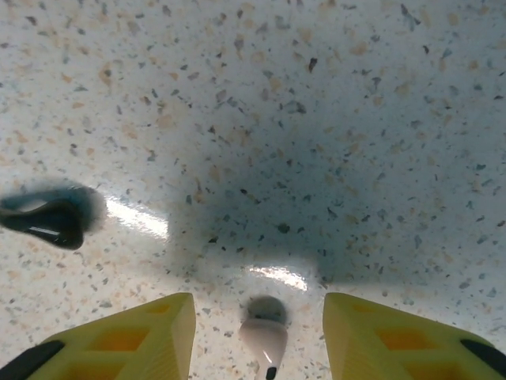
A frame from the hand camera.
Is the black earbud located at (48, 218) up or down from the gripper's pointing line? You'd move up.
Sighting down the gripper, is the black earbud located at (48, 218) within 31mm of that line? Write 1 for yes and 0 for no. 0
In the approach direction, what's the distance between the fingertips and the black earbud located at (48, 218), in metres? The black earbud located at (48, 218): 0.011m.
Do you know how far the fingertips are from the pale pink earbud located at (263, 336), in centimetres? That's about 1.6cm.
